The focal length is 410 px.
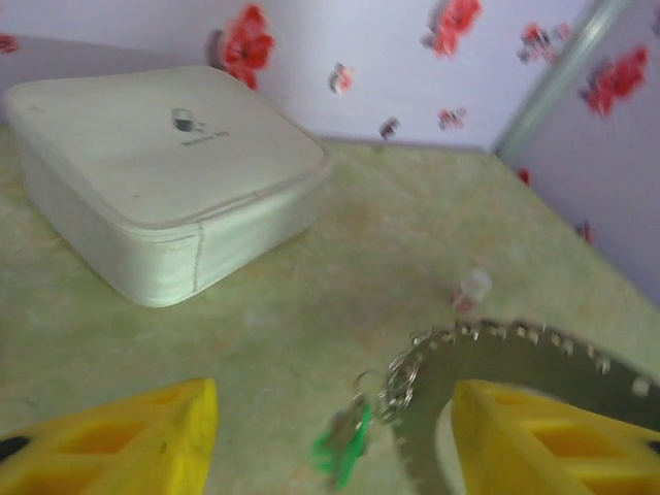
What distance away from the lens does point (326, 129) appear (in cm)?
67.2

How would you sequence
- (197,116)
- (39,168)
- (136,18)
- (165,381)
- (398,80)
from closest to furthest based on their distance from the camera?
(165,381) < (39,168) < (197,116) < (136,18) < (398,80)

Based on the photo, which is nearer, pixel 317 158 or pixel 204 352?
pixel 204 352

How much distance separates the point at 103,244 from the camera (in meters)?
0.317

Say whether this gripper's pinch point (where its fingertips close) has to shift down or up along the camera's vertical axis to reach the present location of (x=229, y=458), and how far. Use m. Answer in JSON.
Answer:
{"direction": "down", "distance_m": 0.122}

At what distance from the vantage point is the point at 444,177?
0.710m

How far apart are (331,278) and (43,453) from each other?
1.280 ft

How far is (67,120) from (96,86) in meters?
0.067

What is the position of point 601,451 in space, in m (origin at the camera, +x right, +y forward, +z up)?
(0.045, 0.066, -0.034)

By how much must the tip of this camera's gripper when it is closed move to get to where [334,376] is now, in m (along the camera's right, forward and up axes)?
(0.003, 0.267, -0.086)

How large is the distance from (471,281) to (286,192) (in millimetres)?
227

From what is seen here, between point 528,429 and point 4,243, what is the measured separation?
0.426 metres

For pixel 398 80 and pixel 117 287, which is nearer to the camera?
pixel 117 287

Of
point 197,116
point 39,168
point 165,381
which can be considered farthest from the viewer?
point 197,116

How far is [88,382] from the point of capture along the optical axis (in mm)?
294

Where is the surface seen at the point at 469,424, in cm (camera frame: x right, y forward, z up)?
(2.9, 8.5, -3.7)

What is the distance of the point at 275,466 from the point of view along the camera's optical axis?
29.5 centimetres

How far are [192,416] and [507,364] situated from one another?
0.120 metres

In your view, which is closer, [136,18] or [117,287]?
[117,287]

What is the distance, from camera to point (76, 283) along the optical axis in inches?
13.62

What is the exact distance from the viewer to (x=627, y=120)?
693mm

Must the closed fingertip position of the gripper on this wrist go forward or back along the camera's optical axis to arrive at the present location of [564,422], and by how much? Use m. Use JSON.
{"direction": "back", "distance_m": 0.024}

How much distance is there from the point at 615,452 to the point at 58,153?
0.381 m

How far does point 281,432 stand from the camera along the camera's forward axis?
313 millimetres

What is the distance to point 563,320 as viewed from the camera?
0.531 m

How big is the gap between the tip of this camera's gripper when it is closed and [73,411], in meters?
0.268

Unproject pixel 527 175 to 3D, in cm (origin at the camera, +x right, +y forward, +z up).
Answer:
(42.3, 86.4, 15.3)
